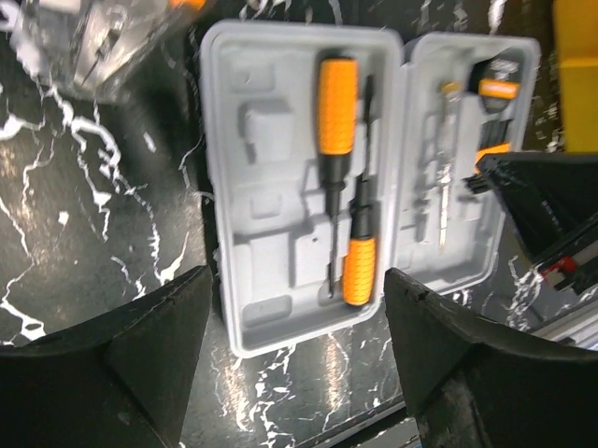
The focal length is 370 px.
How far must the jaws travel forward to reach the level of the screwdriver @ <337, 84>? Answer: About 0.11m, forward only.
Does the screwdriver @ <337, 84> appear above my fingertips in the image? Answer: Yes.
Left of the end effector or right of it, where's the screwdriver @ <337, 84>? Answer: I'd say right.
